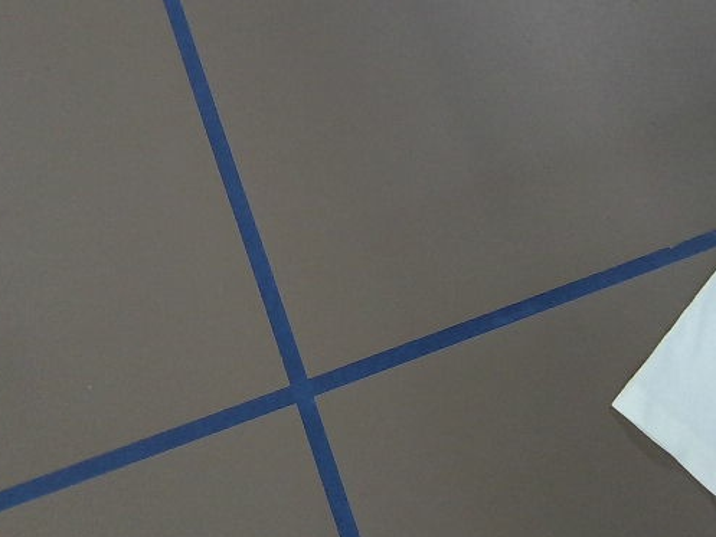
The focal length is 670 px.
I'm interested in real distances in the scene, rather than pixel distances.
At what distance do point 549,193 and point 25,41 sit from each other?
0.33 meters

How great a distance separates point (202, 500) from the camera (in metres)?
0.36

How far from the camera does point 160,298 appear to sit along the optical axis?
0.38 meters

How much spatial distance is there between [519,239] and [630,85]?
126 mm

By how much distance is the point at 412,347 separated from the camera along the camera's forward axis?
37.7 cm

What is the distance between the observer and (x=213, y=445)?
36.6cm

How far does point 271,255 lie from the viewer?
0.39 m

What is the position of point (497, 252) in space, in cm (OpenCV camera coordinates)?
(8.2, -0.9, 38.8)

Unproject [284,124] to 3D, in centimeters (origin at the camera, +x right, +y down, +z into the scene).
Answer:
(-4.4, -8.6, 40.0)

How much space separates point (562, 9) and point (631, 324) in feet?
0.67

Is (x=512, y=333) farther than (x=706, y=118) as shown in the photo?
No

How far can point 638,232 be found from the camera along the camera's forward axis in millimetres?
392

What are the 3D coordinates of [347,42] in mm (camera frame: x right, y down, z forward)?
(-6, -140, 412)

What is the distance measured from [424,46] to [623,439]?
0.26 meters

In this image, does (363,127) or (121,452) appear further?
(363,127)

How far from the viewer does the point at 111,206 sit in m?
0.39

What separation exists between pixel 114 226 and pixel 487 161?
0.721ft

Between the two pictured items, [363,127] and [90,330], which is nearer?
[90,330]

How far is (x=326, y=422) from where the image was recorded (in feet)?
1.21

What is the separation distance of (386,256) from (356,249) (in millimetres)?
18

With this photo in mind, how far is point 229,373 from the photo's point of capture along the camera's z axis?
0.37 meters
